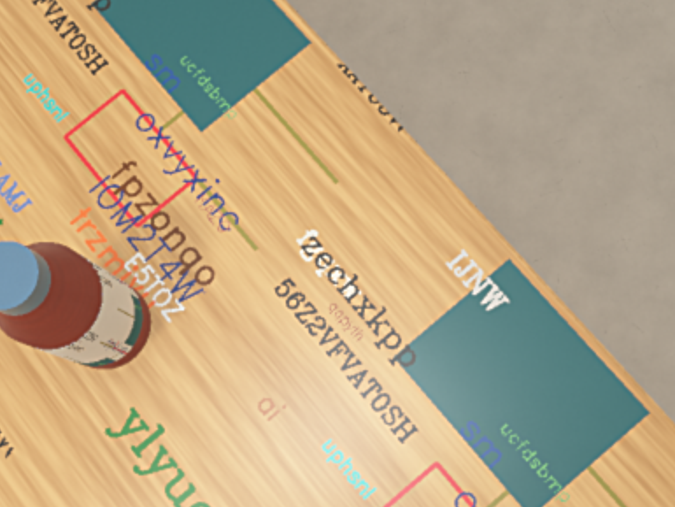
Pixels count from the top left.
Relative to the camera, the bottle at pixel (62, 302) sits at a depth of 440 millimeters.
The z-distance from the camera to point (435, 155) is 1377 millimeters.
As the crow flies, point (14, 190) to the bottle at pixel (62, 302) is 152 millimeters.
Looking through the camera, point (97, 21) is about 586 millimeters away.
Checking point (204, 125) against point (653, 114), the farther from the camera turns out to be point (653, 114).
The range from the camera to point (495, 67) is 1397 millimeters.
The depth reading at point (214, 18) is 577 millimeters.
